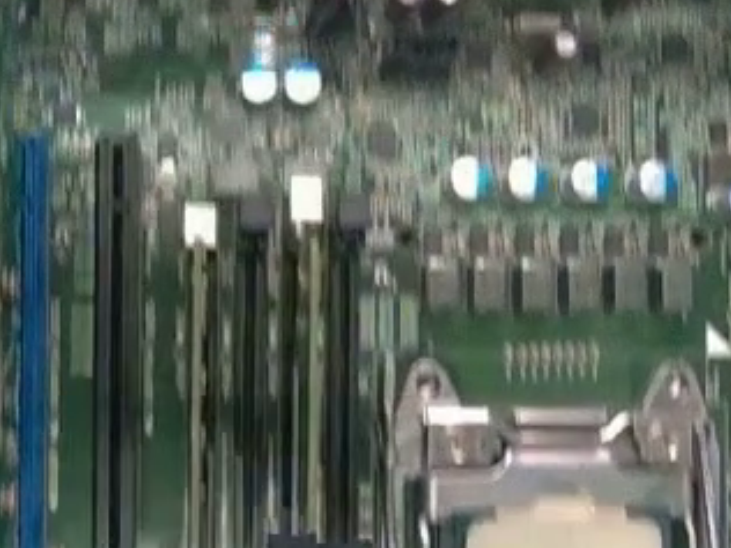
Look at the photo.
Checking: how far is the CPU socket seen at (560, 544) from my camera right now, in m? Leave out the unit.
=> 0.205
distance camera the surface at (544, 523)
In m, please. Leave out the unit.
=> 0.205
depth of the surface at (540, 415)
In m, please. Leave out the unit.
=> 0.208
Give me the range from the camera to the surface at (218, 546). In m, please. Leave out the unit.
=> 0.200
